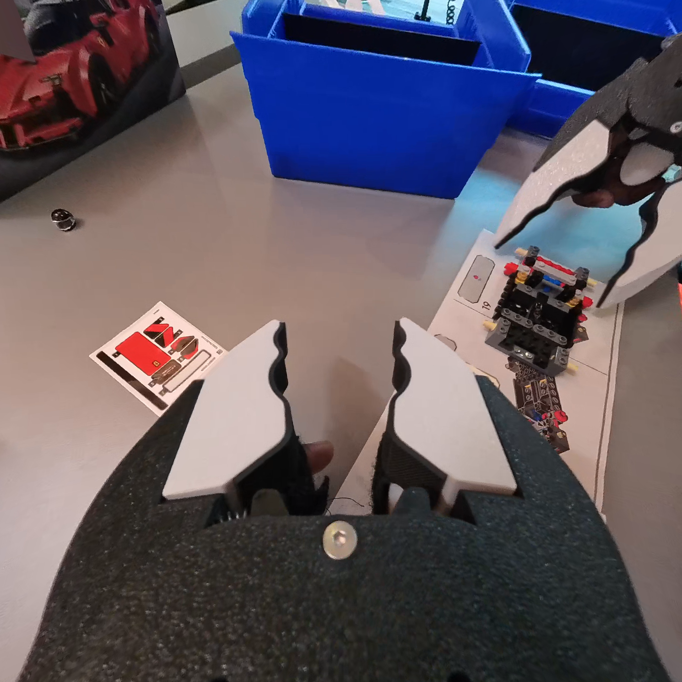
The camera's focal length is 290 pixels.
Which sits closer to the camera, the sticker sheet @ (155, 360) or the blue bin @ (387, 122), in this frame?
the sticker sheet
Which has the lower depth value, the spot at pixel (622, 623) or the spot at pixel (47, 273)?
the spot at pixel (622, 623)
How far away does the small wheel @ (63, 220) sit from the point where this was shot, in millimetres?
221 mm
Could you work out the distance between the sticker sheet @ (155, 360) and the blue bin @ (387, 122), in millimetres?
247 mm
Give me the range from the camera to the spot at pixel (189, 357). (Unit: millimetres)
184 mm
